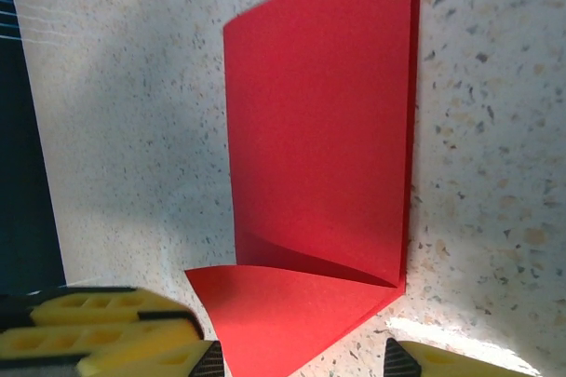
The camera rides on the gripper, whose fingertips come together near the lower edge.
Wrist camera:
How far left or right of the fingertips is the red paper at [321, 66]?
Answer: right 6 mm
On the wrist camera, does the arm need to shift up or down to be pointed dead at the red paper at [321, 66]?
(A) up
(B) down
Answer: A
